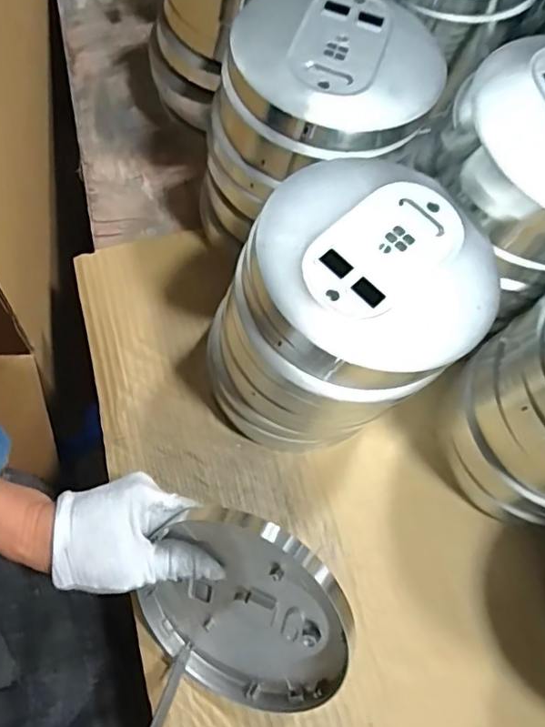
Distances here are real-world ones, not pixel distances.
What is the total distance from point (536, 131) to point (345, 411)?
18.4 cm

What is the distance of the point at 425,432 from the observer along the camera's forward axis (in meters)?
0.446

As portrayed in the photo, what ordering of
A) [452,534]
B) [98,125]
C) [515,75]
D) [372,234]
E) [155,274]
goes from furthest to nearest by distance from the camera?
[98,125], [155,274], [452,534], [515,75], [372,234]

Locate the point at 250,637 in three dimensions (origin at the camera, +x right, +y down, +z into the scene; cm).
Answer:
(-1.6, 17.5, 34.1)

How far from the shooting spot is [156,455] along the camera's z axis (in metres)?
0.410

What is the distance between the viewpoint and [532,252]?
374 millimetres

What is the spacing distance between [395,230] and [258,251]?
0.076 metres

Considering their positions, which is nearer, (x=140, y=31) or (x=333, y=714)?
(x=333, y=714)

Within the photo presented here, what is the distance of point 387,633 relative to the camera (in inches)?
15.09

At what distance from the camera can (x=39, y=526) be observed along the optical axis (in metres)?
0.314

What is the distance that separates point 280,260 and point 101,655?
346 millimetres

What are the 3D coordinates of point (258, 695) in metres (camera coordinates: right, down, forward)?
(-0.010, 0.215, 0.342)

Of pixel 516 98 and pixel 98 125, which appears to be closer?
pixel 516 98

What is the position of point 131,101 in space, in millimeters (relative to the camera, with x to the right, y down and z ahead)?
(-140, -250, 539)

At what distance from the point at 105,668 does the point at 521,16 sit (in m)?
0.578

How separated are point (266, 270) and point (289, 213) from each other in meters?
0.035

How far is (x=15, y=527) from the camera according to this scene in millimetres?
309

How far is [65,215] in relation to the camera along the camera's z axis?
2.168 feet

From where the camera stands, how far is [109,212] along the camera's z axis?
19.28 inches

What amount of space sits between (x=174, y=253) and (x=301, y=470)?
213 millimetres

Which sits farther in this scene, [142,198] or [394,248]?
[142,198]

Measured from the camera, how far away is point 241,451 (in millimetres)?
422

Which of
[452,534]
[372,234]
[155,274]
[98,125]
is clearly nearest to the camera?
[372,234]
